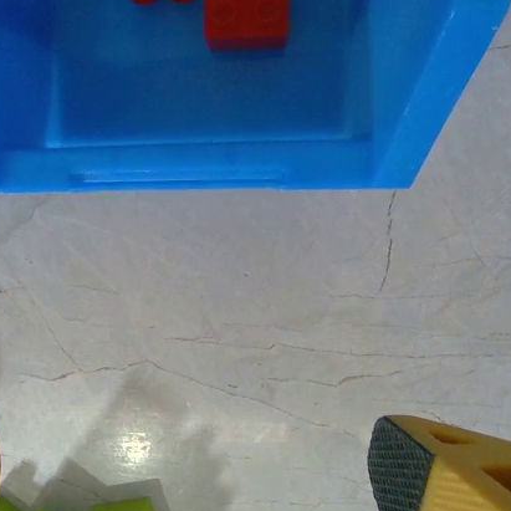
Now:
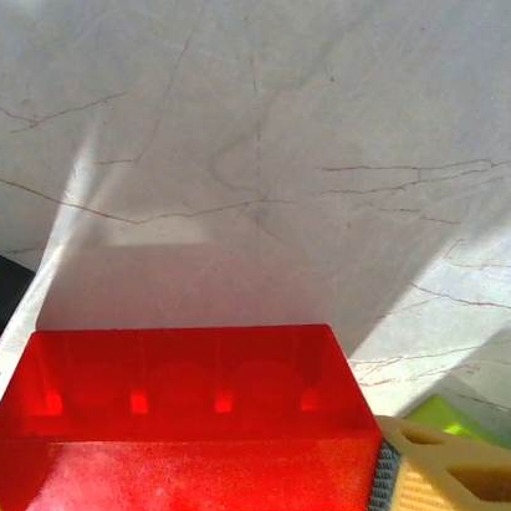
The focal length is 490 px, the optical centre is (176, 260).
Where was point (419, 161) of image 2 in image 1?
out of view
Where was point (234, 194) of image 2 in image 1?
out of view
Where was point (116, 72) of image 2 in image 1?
out of view
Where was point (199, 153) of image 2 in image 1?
out of view
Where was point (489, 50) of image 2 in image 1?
out of view
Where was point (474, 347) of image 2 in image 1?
[7, 473]
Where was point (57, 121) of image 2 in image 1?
out of view
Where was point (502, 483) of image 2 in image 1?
on the gripper
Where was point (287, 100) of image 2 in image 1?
out of view
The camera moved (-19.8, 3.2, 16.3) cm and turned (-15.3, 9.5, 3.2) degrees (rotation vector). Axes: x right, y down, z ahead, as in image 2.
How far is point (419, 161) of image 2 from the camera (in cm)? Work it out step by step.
Same point in image 1: out of view, so can't triangulate
Estimated depth ≈ 8.9 cm
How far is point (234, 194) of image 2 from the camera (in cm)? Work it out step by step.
Same point in image 1: out of view, so can't triangulate
Estimated depth ≈ 9.2 cm
